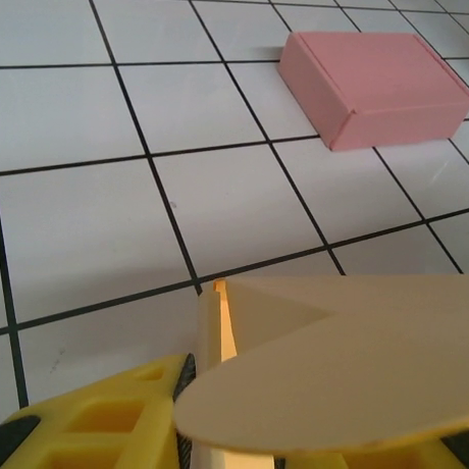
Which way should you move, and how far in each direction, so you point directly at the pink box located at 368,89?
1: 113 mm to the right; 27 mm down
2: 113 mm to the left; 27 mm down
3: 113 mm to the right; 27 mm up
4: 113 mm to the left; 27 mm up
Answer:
3
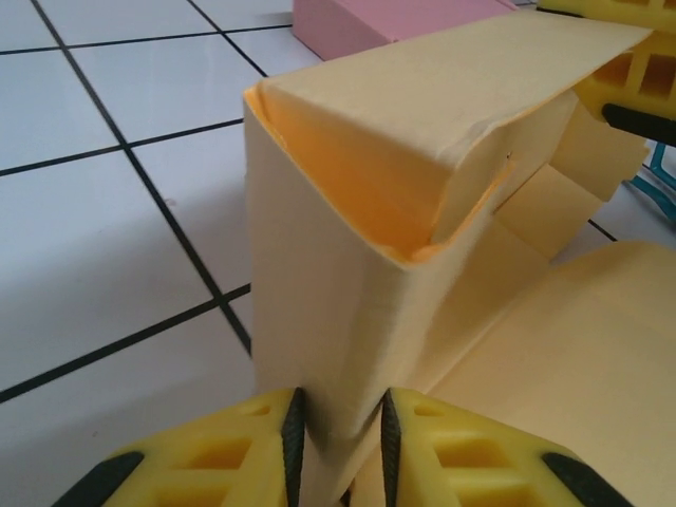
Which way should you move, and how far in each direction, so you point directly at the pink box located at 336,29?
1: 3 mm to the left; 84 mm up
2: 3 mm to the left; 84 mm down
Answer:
1
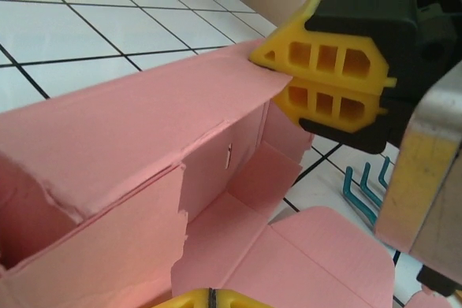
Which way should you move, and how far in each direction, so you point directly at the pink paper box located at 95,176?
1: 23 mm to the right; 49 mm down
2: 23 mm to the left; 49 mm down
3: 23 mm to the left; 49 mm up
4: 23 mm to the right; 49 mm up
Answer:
3
